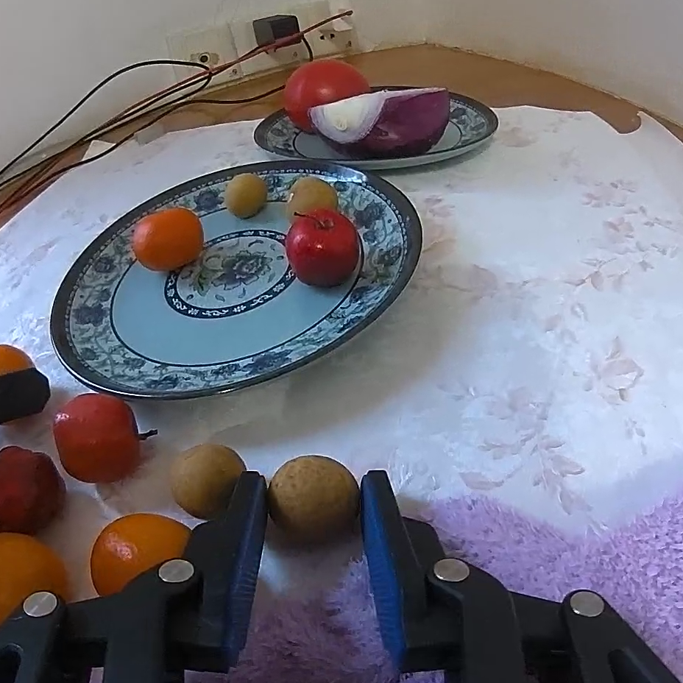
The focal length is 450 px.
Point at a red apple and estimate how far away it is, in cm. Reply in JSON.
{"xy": [322, 245], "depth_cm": 17.0}
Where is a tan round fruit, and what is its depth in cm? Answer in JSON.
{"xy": [310, 491], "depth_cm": 11.0}
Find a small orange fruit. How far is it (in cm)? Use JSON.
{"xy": [135, 544], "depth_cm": 10.4}
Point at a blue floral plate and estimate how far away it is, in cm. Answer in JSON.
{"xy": [229, 321], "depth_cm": 18.4}
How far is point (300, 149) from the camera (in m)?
0.292
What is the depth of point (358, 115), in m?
0.216
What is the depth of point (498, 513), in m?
0.108
